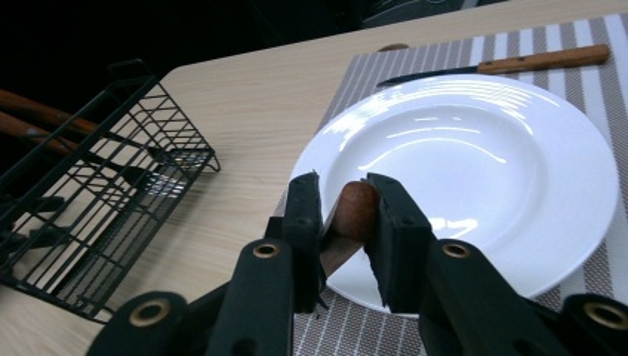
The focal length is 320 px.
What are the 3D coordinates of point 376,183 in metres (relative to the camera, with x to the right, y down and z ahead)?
(0.020, 0.002, 0.101)

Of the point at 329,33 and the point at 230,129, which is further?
the point at 329,33

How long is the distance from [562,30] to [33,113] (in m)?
0.515

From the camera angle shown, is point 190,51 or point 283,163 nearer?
point 283,163

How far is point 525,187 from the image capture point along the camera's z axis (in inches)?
8.37

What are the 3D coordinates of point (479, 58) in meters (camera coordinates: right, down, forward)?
(0.178, -0.128, 0.345)

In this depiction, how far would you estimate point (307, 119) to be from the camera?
39.5cm

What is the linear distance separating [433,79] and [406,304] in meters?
0.258

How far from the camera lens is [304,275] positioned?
0.078m

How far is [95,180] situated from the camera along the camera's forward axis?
519mm

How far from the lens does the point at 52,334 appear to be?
0.320 metres

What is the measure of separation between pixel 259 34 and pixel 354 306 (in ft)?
6.041

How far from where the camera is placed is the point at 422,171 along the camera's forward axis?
0.267 metres

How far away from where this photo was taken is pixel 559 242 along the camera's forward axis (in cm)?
16.8

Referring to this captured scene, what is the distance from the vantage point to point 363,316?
0.214m

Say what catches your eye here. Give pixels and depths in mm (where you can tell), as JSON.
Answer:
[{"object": "basket", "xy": [95, 215]}, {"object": "glossy plate", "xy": [480, 171], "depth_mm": 246}]

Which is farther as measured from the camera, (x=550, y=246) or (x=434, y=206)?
(x=434, y=206)

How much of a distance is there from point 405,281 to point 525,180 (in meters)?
0.184
